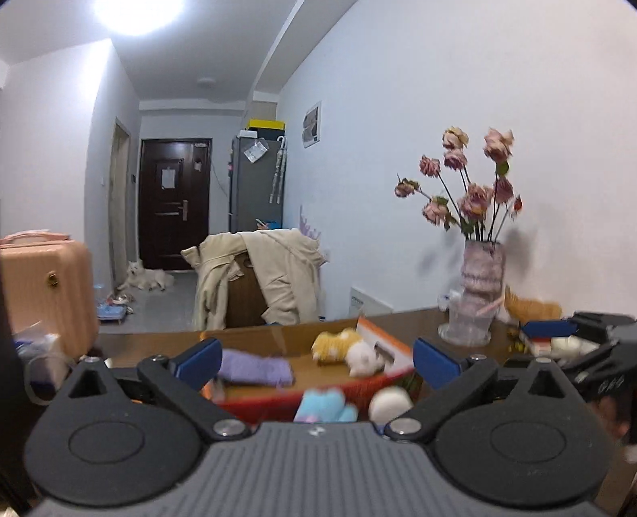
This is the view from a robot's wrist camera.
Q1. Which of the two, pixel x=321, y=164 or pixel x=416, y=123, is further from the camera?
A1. Pixel x=321, y=164, I'd say.

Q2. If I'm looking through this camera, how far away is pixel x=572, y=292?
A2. I'd say 0.58 m.

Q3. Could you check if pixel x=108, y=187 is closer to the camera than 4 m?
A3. Yes.

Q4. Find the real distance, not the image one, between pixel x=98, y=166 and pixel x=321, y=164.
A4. About 2.21 m, straight-line.

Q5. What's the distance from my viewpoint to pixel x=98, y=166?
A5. Depth: 2.29 m.

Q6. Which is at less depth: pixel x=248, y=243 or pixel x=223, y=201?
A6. Going with pixel x=248, y=243.

